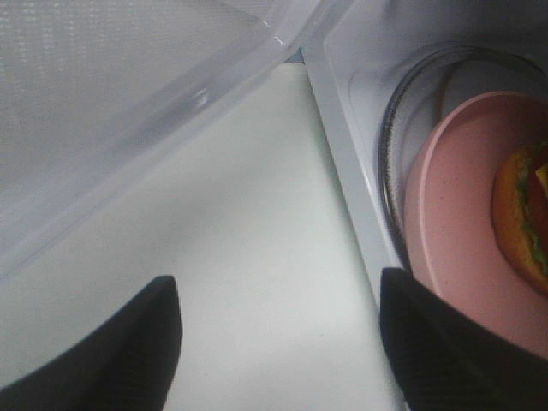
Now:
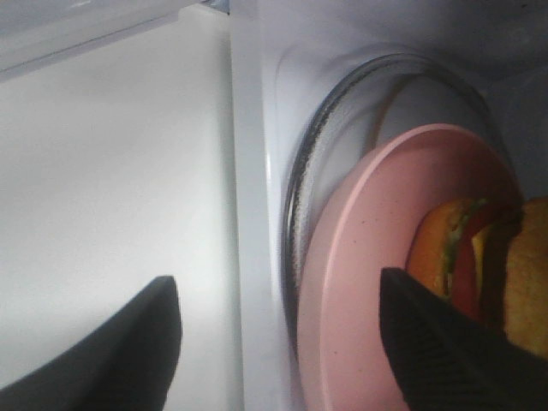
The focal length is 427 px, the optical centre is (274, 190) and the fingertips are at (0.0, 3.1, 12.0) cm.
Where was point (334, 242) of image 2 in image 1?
[420, 203]
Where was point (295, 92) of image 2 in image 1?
[367, 102]
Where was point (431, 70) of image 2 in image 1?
[473, 54]
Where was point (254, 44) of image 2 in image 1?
[328, 77]
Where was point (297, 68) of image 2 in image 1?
[364, 85]
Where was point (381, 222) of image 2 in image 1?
[461, 179]
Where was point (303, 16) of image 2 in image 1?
[359, 47]
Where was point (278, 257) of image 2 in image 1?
[383, 219]
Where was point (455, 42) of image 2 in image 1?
[489, 26]
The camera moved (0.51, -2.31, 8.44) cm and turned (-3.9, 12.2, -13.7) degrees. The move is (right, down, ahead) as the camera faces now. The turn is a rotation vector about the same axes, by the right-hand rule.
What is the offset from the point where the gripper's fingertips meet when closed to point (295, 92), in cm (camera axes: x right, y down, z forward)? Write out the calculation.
Match in image 1: (367, 102)
Lens distortion: small
Without the rotation = (367, 102) rotated by (3.9, -12.2, 13.7) degrees = (297, 88)
Disparity in y = 88 - 92 = -4 px, too small to triangulate
Depth by eye ≈ 22.6 cm
Right of the camera = (x - centre x) · depth / focal length = (295 - 274) · 22.6 / 427 = 1.1 cm
Down from the camera = (y - centre y) · depth / focal length = (92 - 190) · 22.6 / 427 = -5.2 cm
From the fingertips = (right, down, depth) - fingertips = (1.1, -5.2, 22.6) - (0.0, 3.1, 12.0) = (1.1, -8.3, 10.6) cm
Would the fingertips close on that exact spot? no
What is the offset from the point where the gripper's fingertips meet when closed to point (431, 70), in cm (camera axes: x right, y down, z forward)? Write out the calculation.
Match in image 1: (473, 54)
Lens distortion: small
Without the rotation = (473, 54) rotated by (3.9, -12.2, 13.7) degrees = (402, 72)
Disparity in x = 402 - 431 = -29 px
Pixels from centre = 402 - 274 = 128 px
Depth = (focal length · move right - pixels from centre · move ahead) / disparity = (427 · 0.51 - 128 · 8.44) / (-29) = (217.77 - 1080.32) / (-29) = -862.55 / (-29) = 29.7 cm
Right of the camera = (x - centre x) · depth / focal length = (431 - 274) · 29.7 / 427 = 10.9 cm
Down from the camera = (y - centre y) · depth / focal length = (70 - 190) · 29.7 / 427 = -8.3 cm
From the fingertips = (right, down, depth) - fingertips = (10.9, -8.3, 29.7) - (0.0, 3.1, 12.0) = (10.9, -11.4, 17.7) cm
Would the fingertips close on that exact spot? no
